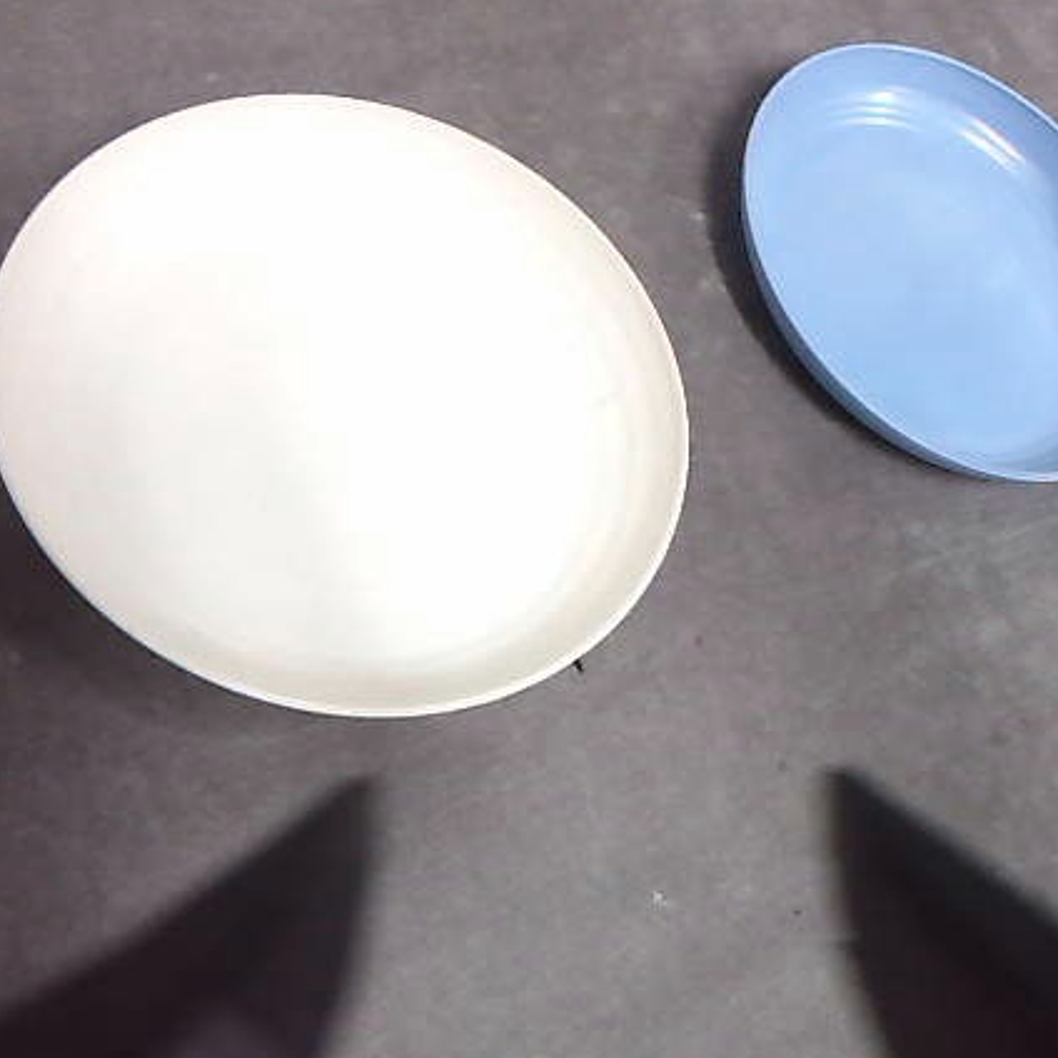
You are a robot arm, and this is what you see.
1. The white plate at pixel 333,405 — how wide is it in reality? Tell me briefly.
My estimate is 19.8cm.
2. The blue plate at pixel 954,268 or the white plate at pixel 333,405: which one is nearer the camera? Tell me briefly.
The white plate, it seems.
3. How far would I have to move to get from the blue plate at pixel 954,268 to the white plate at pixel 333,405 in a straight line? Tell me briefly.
27.3cm
